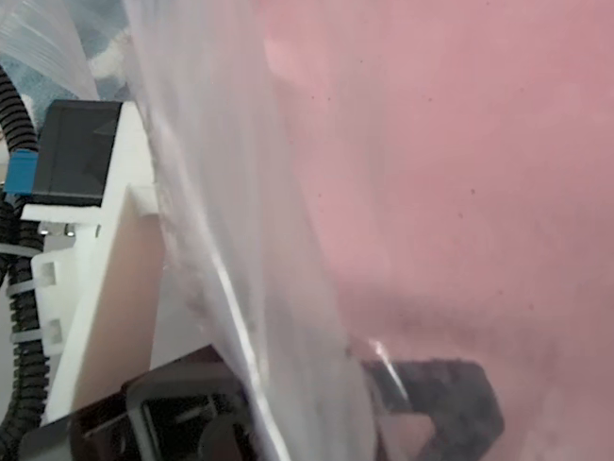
Depth of the point at (279, 433) from the viewer?
1. 57mm 2. 89mm
Answer: 2
Depth of the point at (10, 231) from the viewer?
1. 110mm 2. 187mm 3. 545mm 4. 319mm
Answer: 2
Depth of the point at (80, 280) from the viewer?
1. 174mm 2. 97mm 3. 314mm
Answer: 1
Depth of the point at (340, 403) from the viewer?
1. 161mm 2. 93mm
Answer: 2
Depth of the point at (44, 333) from the viewer?
1. 181mm 2. 84mm 3. 39mm 4. 391mm
Answer: 1
Depth of the point at (88, 134) from the viewer?
1. 94mm 2. 174mm
Answer: 2
Find the distance between the point at (44, 333) and the point at (279, 433).
1. 45mm 2. 113mm 3. 71mm 4. 180mm
Answer: 2
How far does the point at (88, 134) sit from the point at (340, 403)?
1. 78mm 2. 114mm 3. 53mm
Answer: 2
